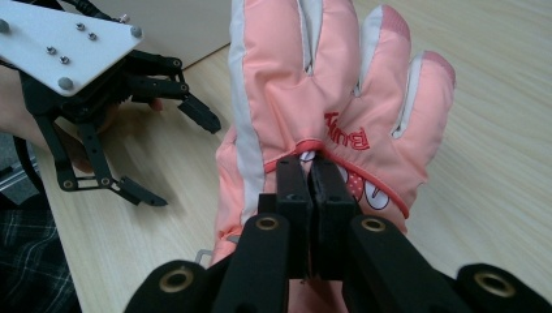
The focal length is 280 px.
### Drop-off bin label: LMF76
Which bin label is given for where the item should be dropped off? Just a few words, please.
Bin LMF76

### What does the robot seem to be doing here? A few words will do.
Grasping or handling pink gloves

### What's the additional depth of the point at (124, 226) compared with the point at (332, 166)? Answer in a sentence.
In this image, the point at (124, 226) is behind the point at (332, 166) by roughly 15.0 centimeters.

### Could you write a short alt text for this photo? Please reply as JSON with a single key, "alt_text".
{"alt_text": "A black gripper reaches over padded pink gloves on a light wooden table, with a second black gripper at the left."}

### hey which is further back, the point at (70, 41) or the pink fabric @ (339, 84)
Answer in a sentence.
Seen from the camera, of the point at (70, 41) and the pink fabric @ (339, 84) the further one is the point at (70, 41).

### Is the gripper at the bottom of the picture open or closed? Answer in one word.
Closed

